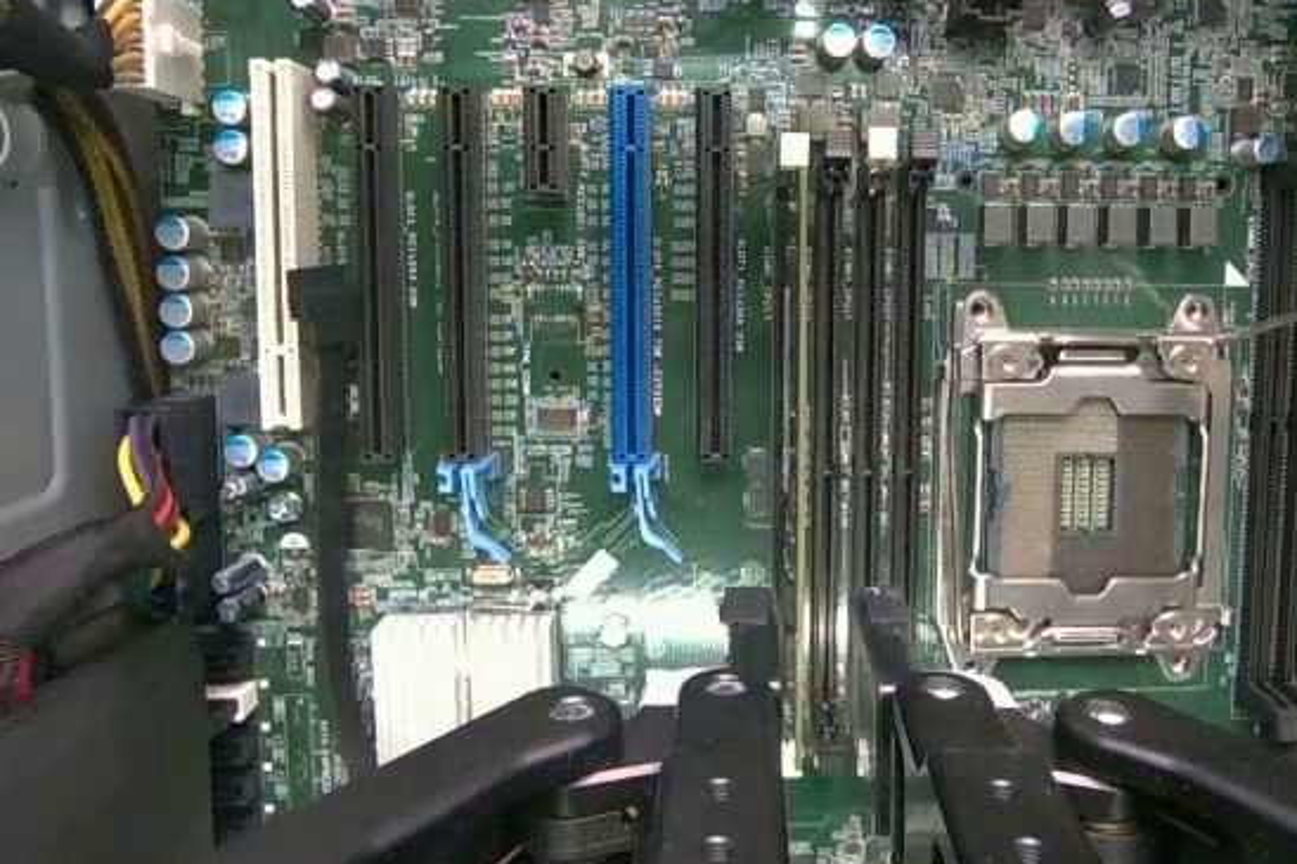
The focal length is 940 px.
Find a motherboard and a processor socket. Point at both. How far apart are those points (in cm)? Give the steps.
Motherboard: at (786, 263), depth ≈ 23.3 cm
Processor socket: at (1101, 429), depth ≈ 23.8 cm
Difference across the image ≈ 9.1 cm
Depth difference = 23.8 - 23.3 = 0.5 cm
Total distance = sqrt(difference across the image^2 + depth difference^2) = sqrt(9.1^2 + 0.5^2) = 9.1 cm
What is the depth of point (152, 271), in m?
0.222
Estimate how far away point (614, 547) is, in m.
0.238
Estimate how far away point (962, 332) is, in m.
0.224
